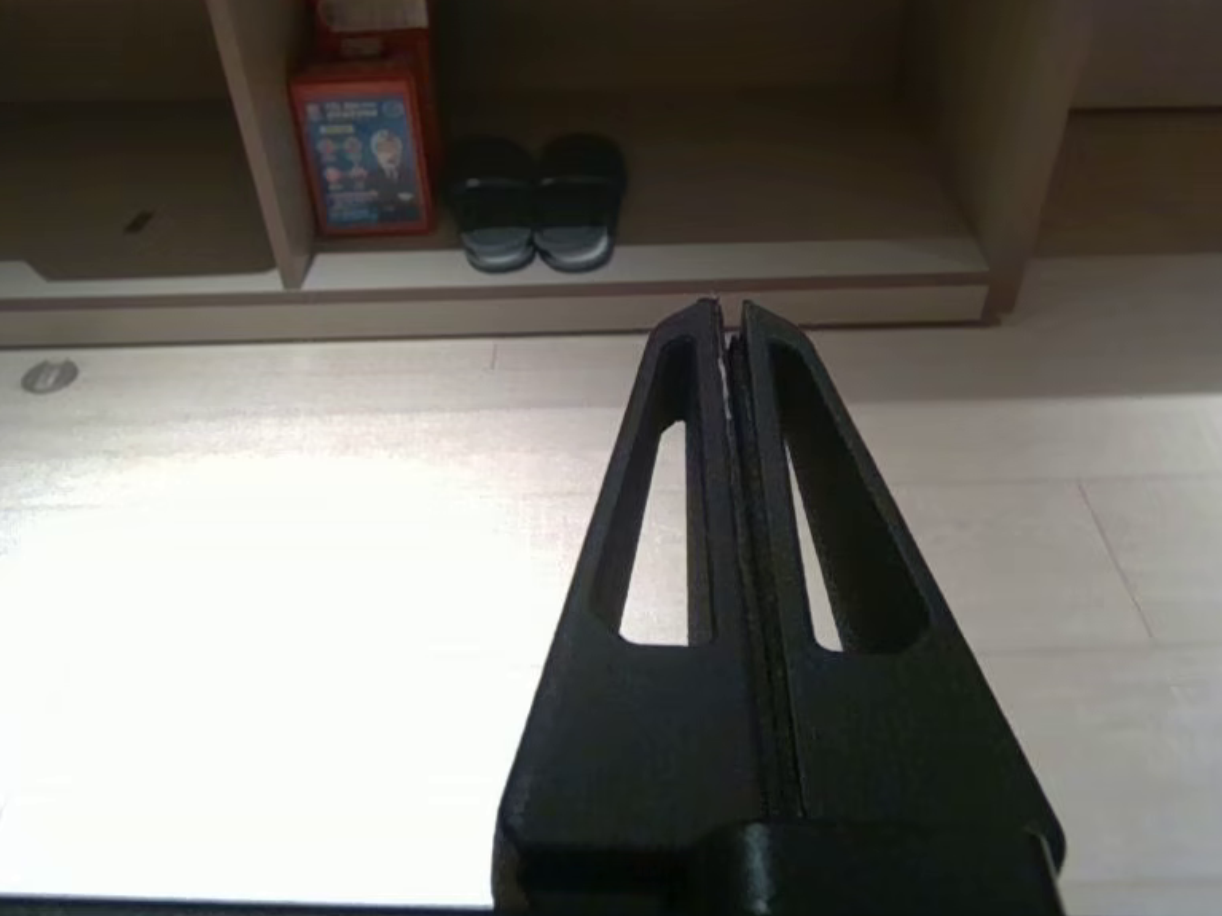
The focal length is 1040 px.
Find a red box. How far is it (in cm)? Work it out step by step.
Position in the image: (352, 96)
Edges: (352, 63), (370, 234)
Size in the image = √((370 - 352)² + (234 - 63)²) = 172 px
Physical size ≈ 19.5 cm
Distance = focal length × physical size / size in the image = 1040 × 19.5 / 172 = 117.9 cm
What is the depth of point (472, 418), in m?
1.105
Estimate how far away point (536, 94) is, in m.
1.505
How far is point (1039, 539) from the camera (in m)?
0.975
